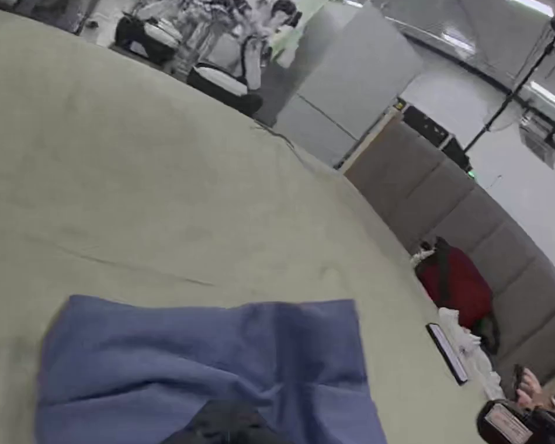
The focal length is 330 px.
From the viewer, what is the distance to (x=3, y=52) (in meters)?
0.387

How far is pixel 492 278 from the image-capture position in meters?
0.881

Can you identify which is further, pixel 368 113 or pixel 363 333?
pixel 368 113

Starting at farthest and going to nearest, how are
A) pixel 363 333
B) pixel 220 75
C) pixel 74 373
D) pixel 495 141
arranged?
pixel 495 141
pixel 220 75
pixel 363 333
pixel 74 373

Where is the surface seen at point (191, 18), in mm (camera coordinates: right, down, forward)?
(-860, -2296, 3209)

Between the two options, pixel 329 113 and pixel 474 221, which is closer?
pixel 474 221

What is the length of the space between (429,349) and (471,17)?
30.217 feet

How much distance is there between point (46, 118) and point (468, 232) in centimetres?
112.0

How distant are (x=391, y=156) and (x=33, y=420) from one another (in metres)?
1.351

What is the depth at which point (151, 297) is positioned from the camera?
0.792 feet

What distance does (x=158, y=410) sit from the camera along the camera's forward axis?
0.150 m

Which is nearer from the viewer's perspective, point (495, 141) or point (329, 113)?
point (329, 113)

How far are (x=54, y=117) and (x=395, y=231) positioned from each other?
1107 millimetres

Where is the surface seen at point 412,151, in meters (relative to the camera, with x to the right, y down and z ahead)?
(0.521, -0.279, 1.214)

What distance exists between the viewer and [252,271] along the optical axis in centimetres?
36.9

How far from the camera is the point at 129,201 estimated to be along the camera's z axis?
318 millimetres

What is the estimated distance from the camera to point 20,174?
23.7 cm

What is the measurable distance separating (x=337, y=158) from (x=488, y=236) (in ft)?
9.573

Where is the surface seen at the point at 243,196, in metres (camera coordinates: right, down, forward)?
(-0.053, -0.042, 0.524)

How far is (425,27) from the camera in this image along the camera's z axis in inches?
281.59

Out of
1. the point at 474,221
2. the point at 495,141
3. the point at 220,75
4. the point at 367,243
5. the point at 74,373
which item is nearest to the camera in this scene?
the point at 74,373

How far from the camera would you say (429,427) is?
0.379m

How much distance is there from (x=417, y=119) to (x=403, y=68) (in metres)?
1.251
